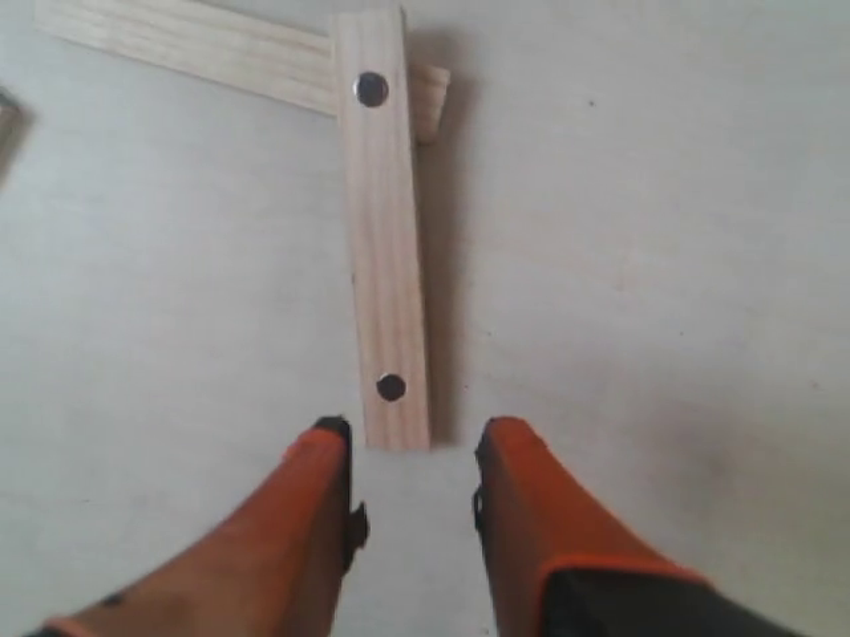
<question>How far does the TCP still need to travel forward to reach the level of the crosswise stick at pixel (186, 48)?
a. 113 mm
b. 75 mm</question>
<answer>b</answer>
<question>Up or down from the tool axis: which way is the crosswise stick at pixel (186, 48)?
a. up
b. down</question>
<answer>a</answer>
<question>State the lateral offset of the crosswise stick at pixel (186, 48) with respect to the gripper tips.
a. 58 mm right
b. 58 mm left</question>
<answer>b</answer>
